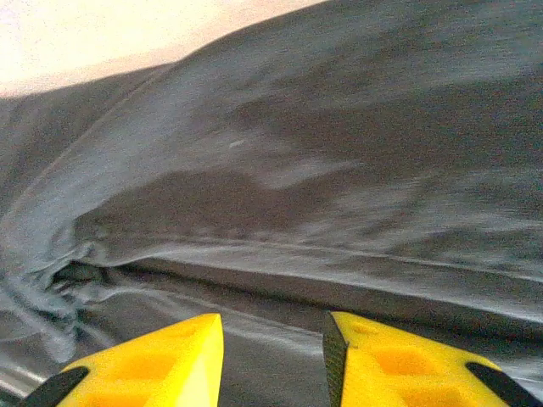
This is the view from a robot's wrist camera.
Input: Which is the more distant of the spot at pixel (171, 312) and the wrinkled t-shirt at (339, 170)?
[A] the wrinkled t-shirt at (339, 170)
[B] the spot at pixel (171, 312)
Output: B
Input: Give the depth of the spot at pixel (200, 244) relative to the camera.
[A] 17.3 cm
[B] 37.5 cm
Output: A
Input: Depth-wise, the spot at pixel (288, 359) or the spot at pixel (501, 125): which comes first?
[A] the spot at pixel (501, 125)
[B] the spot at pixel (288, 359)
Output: A
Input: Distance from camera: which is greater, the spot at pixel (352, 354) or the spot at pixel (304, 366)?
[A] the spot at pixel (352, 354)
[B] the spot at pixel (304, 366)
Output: B
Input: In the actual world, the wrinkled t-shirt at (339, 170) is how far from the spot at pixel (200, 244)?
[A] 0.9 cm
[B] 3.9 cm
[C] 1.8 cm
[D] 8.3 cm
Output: D
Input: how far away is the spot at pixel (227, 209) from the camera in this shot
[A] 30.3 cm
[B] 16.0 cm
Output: B
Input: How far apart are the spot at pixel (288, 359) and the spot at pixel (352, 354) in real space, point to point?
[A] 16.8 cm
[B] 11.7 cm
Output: B
